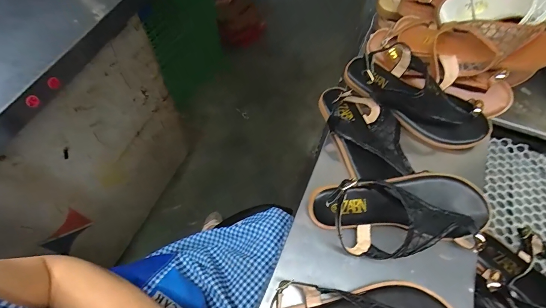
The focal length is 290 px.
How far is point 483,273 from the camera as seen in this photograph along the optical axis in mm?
393

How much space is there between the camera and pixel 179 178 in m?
1.226

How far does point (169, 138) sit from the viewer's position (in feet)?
3.482

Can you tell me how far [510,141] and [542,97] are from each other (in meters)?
0.110

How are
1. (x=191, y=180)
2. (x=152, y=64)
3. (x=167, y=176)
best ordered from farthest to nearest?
1. (x=191, y=180)
2. (x=167, y=176)
3. (x=152, y=64)

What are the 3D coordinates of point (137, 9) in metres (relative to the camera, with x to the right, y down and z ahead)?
(-0.329, -0.350, 0.710)

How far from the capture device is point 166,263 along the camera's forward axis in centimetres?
49.5

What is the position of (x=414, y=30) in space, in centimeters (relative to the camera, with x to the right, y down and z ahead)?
(23.4, -20.4, 48.4)

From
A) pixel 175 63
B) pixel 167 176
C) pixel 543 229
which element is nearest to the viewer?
pixel 543 229

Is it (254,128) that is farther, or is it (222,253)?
(254,128)

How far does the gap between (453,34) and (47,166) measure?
2.681 ft

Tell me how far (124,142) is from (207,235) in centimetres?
44.0

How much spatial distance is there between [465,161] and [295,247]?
318 millimetres

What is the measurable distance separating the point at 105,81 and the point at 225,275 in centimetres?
52.0

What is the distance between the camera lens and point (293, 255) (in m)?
0.380

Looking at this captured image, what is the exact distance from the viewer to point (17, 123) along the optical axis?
0.514 metres

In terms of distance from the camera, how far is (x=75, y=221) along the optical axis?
748 millimetres

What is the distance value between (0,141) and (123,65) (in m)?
0.314

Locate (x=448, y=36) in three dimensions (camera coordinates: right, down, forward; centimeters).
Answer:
(28.6, -19.1, 47.8)

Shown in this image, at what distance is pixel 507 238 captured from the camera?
43.8cm

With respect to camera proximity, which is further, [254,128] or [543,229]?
[254,128]

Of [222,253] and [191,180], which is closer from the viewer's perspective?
[222,253]

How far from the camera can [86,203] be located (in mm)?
764
